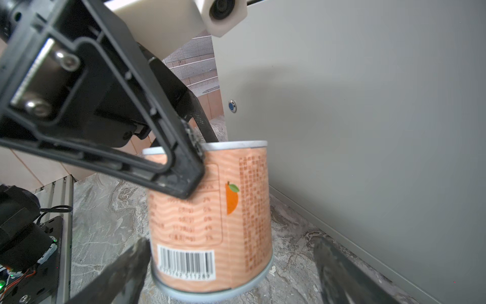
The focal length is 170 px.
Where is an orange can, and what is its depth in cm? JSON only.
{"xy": [210, 215], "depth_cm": 7.2}
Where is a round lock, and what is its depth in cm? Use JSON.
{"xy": [231, 106], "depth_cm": 37.0}
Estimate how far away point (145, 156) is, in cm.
7.7
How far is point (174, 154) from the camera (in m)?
0.07
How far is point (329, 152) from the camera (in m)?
0.23
